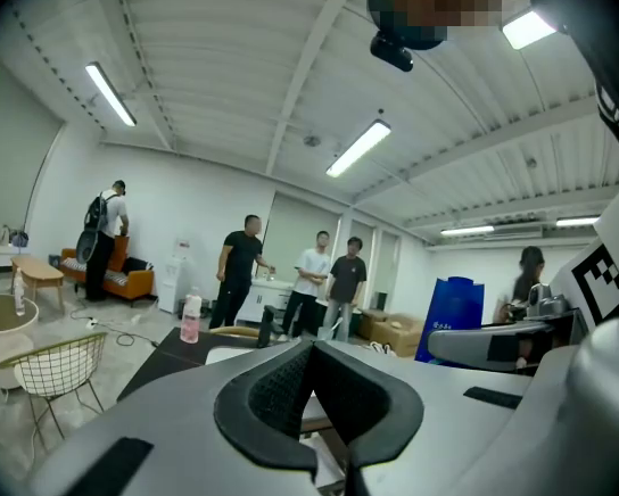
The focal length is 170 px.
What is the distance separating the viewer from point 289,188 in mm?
3364

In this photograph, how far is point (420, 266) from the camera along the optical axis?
436.2cm

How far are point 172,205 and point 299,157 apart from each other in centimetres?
239.7

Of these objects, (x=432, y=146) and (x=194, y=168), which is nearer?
(x=432, y=146)

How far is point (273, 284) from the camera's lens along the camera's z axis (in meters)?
2.604

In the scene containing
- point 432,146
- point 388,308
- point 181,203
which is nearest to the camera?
point 432,146

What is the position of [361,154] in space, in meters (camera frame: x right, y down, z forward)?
(0.590, -1.076, 1.799)

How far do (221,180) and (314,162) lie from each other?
5.723 ft

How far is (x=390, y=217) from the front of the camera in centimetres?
393.8

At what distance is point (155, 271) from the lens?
235.5cm

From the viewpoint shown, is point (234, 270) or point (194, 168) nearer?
point (234, 270)

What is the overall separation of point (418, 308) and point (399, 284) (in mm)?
1108

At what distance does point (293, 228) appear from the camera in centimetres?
337.3

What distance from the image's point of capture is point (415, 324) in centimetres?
239.2

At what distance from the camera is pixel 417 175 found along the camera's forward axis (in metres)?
2.090

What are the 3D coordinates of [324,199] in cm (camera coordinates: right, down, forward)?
(33.1, -104.2, 362.1)

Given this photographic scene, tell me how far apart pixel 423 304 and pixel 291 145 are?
507.8 cm

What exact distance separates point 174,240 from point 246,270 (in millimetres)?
1727

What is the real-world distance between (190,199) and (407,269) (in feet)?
16.965

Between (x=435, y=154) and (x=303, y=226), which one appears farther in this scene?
(x=303, y=226)

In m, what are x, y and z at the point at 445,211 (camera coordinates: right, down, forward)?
(2.741, -0.777, 2.936)

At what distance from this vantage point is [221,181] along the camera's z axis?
289.8 cm

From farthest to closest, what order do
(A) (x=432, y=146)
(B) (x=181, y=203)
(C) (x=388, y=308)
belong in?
1. (C) (x=388, y=308)
2. (B) (x=181, y=203)
3. (A) (x=432, y=146)
